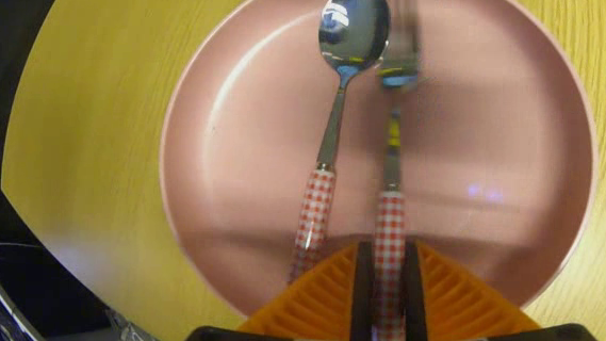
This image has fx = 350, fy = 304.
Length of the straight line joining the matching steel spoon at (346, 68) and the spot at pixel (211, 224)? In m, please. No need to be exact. 0.12
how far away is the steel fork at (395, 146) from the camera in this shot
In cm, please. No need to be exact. 15
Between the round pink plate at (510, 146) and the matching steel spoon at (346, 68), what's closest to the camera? round pink plate
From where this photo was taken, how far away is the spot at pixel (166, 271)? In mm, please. 218
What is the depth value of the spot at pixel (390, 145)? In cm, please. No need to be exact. 16
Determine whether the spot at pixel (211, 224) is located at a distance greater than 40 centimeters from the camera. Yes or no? No
